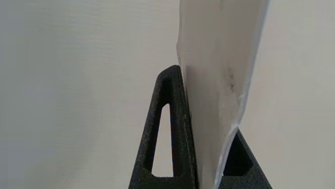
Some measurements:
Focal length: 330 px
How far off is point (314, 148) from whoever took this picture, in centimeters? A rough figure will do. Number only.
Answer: 44
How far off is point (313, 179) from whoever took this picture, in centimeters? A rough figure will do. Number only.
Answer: 50
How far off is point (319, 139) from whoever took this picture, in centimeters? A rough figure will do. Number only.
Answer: 44
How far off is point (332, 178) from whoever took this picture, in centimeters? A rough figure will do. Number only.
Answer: 55
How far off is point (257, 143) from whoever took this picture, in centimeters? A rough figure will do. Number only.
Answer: 34
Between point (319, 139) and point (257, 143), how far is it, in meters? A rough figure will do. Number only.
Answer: 0.15
